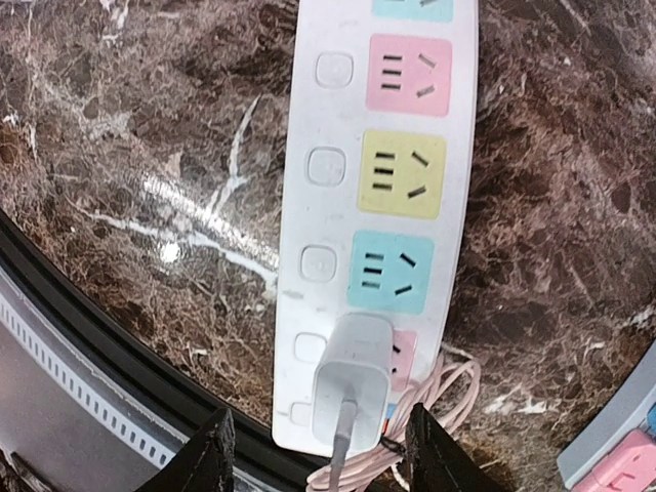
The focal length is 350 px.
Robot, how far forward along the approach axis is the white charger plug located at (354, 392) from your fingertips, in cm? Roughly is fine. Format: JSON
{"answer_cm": 2}

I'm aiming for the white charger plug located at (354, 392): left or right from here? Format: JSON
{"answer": "right"}

